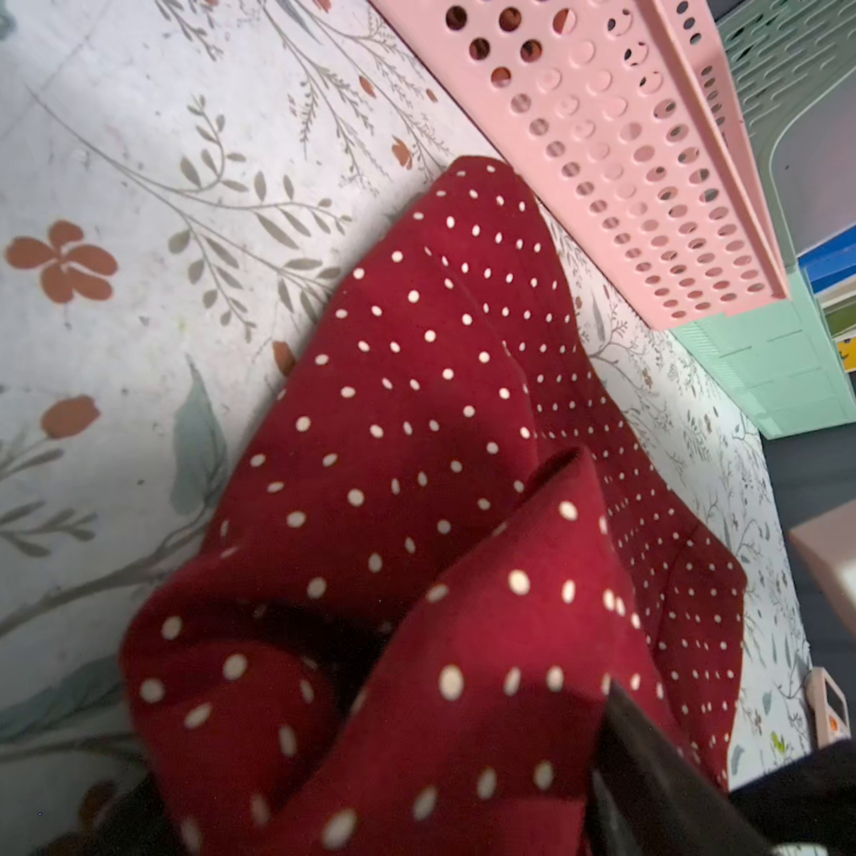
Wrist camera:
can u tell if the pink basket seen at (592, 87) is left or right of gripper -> Right!
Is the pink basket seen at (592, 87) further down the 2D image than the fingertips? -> No.
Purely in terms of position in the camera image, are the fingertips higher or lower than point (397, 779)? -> In the camera image, the fingertips appear higher than point (397, 779).
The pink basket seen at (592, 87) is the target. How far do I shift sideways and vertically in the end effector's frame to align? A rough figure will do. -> Shift 8 cm to the right and 12 cm up.
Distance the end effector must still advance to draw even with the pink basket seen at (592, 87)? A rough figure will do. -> 18 cm more.
